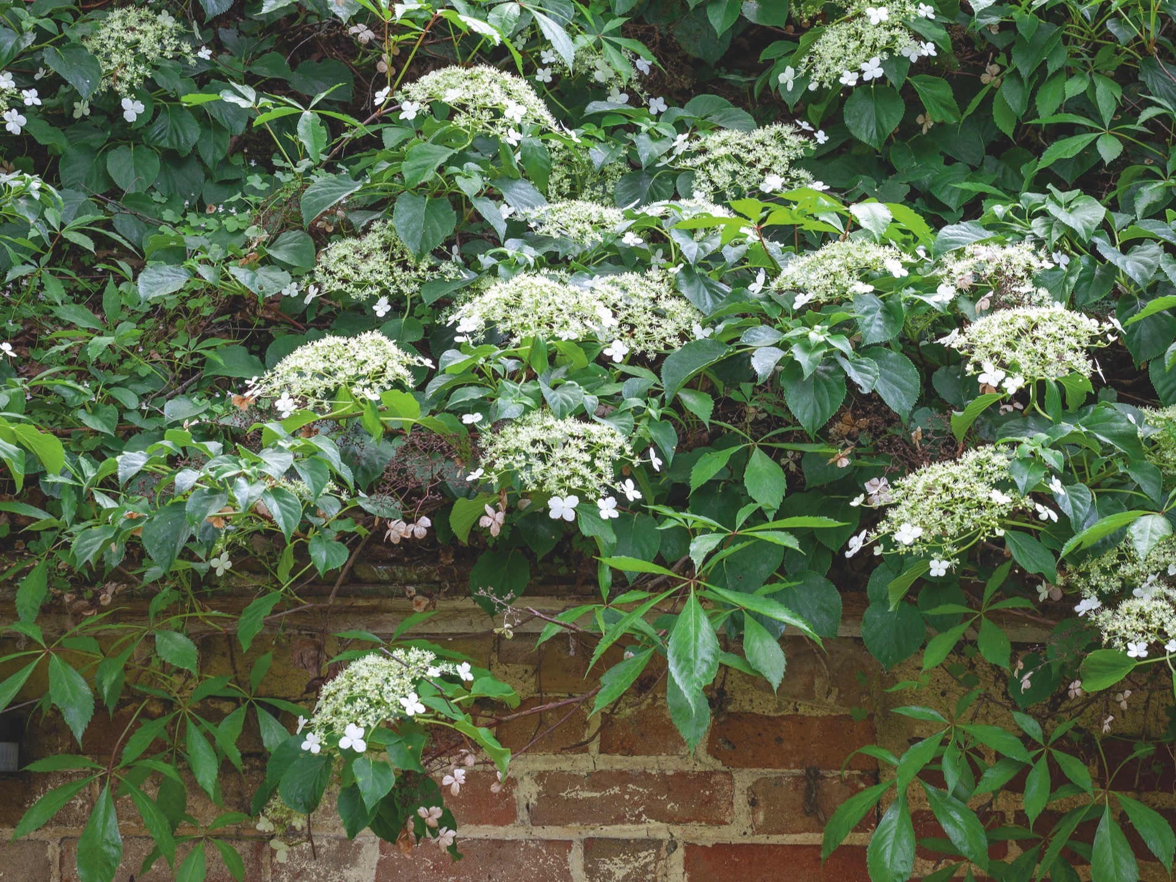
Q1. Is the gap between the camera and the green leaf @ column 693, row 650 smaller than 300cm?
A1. yes

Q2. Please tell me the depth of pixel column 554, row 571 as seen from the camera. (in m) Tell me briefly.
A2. The depth of pixel column 554, row 571 is 1.757m.

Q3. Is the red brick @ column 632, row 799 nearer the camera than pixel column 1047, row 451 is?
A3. no

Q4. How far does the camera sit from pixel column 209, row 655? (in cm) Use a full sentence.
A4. The range from the camera to pixel column 209, row 655 is 180.7cm.

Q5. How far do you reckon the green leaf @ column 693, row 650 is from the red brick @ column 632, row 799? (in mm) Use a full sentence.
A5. Measured in 3D, the distance from the green leaf @ column 693, row 650 to the red brick @ column 632, row 799 is 442mm.

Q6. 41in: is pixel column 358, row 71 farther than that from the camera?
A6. yes

